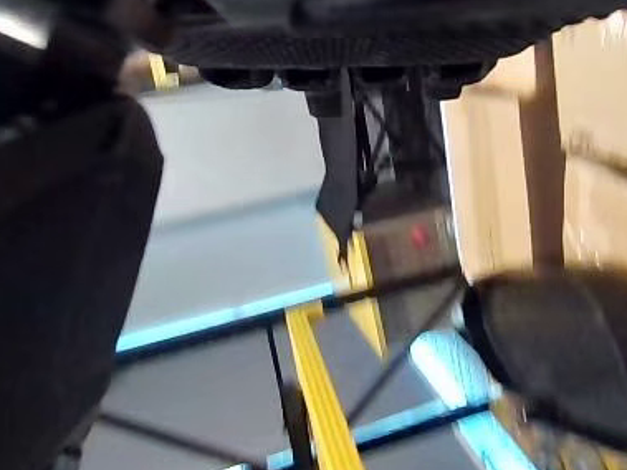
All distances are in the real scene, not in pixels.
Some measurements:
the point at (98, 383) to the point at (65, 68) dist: 5.8 cm
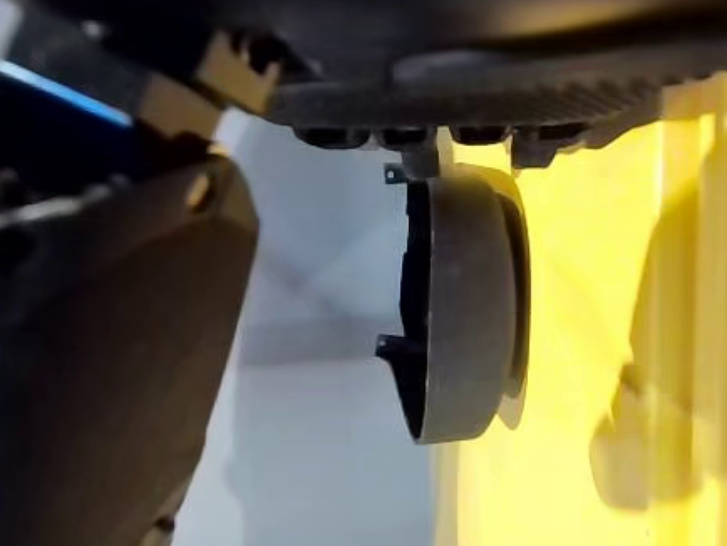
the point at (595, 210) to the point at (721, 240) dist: 4.0 cm
